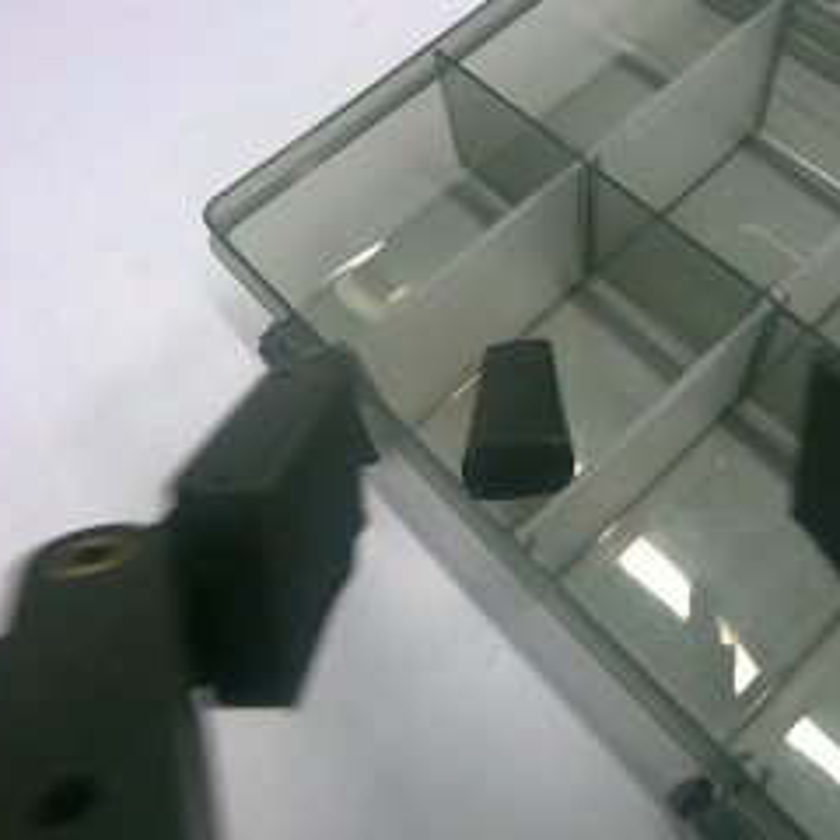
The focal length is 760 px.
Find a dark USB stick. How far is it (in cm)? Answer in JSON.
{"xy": [519, 449], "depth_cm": 13.1}
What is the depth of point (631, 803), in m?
0.143
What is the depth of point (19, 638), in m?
0.058
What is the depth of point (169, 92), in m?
0.233
